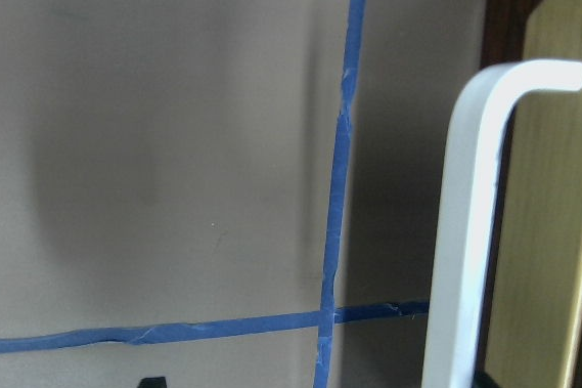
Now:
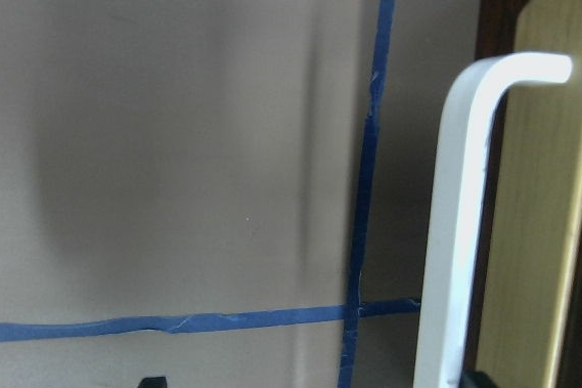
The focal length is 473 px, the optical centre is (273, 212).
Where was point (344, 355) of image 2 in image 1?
[318, 363]
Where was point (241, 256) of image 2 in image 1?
[207, 263]
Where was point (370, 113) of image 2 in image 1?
[342, 111]
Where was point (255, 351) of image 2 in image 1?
[224, 361]
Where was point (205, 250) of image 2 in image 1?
[168, 257]
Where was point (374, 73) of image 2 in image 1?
[346, 69]
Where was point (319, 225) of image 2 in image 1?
[290, 229]
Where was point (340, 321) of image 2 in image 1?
[313, 328]
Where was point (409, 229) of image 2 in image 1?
[385, 232]
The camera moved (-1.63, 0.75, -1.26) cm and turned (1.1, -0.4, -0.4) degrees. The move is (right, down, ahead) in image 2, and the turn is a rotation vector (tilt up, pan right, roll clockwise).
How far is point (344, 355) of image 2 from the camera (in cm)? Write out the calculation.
Same point in image 1: (318, 363)
Lens distortion: small
Without the rotation = (318, 363) rotated by (-1.1, 0.4, 0.4) degrees = (321, 374)
Parallax in x = 321 − 344 = -23 px
Pixels from centre = 321 − 273 = 48 px
Depth = (focal length × move right − pixels from centre × move ahead) ÷ parallax = (473 × (-1.63) − 48 × (-1.26)) ÷ (-23) = (-770.99 − (-60.48)) ÷ (-23) = -710.51 ÷ (-23) = 30.9 cm
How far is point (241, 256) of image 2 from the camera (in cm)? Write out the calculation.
Same point in image 1: (207, 263)
Lens distortion: small
Without the rotation = (207, 263) rotated by (-1.1, 0.4, 0.4) degrees = (210, 272)
Parallax in x = 210 − 241 = -31 px
Pixels from centre = 210 − 273 = -63 px
Depth = (focal length × move right − pixels from centre × move ahead) ÷ parallax = (473 × (-1.63) − (-63) × (-1.26)) ÷ (-31) = (-770.99 − 79.38) ÷ (-31) = -850.37 ÷ (-31) = 27.4 cm
